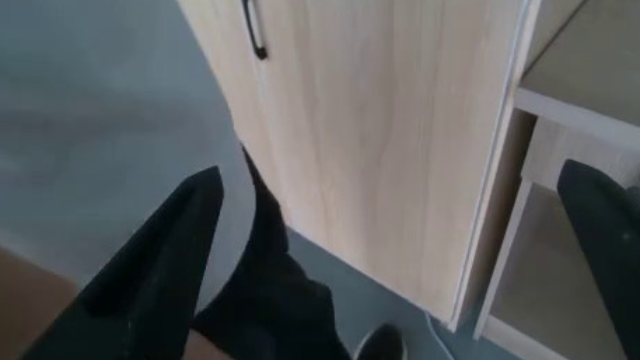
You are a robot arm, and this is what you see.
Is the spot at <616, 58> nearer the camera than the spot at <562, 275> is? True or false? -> true
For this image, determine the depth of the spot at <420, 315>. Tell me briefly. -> Estimated at 103.0 cm.
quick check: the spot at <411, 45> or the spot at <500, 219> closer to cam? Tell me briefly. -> The spot at <411, 45>, by the look of it.
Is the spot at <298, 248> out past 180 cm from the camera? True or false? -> false
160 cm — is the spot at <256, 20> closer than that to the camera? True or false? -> true
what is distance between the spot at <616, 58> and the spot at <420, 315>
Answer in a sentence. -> I'd say 69.0 cm.
